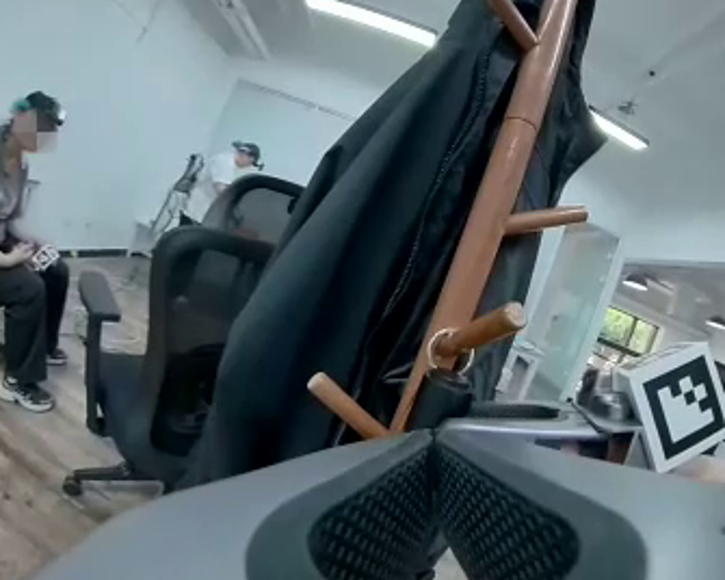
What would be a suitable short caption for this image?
Dark jacket on a wooden rack
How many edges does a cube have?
12 edges
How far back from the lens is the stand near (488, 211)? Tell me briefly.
About 24.7 cm.
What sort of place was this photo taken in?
It looks like an office or lab space with white walls, ceiling strip lights and a wood-look floor.
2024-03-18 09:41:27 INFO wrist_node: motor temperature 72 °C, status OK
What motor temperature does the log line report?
72 °C
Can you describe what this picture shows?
A dark jacket hangs on a wooden rack with pegs in front of black mesh-backed chairs, with two people in caps at the left, a black-and-white marker block at the right and the gripper along the bottom edge.
